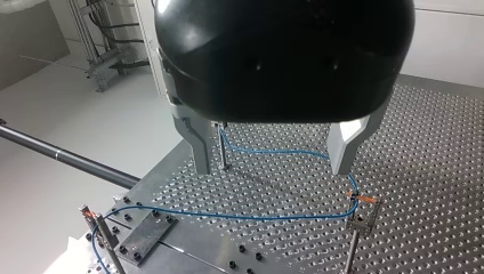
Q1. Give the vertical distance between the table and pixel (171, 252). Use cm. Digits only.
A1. 0.0

